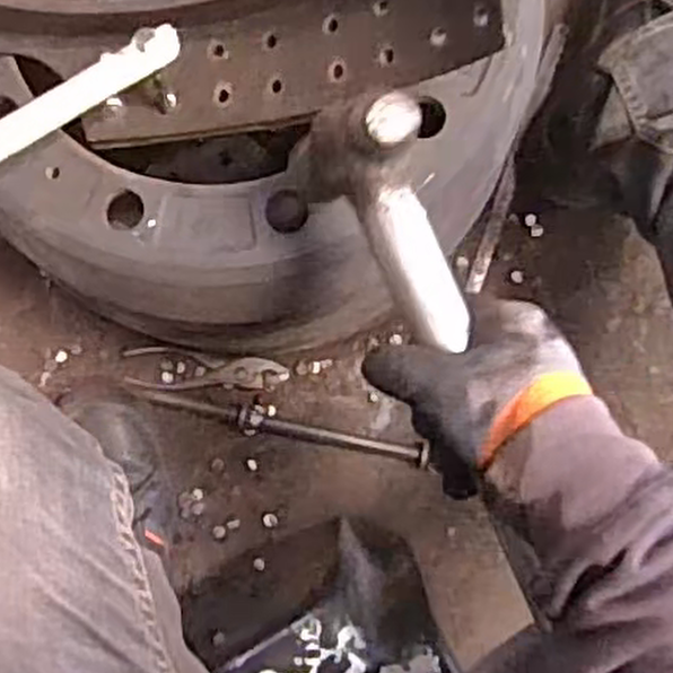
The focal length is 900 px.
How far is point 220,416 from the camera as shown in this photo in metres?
0.791

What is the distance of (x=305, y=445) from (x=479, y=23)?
0.412 meters

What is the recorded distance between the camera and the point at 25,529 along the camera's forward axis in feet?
0.981

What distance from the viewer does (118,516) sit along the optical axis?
1.184 ft

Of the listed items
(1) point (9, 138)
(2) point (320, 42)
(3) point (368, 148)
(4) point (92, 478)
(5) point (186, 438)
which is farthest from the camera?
(5) point (186, 438)

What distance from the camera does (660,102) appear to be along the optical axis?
672mm

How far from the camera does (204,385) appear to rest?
2.610 ft

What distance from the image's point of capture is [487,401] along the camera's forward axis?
42.5 cm

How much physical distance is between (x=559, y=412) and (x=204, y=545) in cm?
45.5

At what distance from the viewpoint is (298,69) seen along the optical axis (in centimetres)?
58.8

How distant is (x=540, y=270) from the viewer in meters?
0.819

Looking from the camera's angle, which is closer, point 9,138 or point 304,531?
point 9,138

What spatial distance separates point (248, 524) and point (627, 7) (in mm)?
540

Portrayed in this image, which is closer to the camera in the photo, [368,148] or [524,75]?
[368,148]

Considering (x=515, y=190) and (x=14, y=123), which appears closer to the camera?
(x=14, y=123)

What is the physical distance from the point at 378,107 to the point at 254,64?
0.202 metres

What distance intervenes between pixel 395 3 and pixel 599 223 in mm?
359

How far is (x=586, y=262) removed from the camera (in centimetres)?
83.0

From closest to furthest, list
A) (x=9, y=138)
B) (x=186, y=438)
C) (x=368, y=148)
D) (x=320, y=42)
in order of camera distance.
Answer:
(x=368, y=148), (x=9, y=138), (x=320, y=42), (x=186, y=438)

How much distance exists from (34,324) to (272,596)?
32.9 cm

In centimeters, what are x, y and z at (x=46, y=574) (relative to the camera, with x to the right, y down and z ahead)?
(-10.1, 8.3, 30.7)

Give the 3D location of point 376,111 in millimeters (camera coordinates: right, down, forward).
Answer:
(18, -106, 424)

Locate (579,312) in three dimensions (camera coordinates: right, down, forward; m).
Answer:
(0.214, -0.022, 0.825)
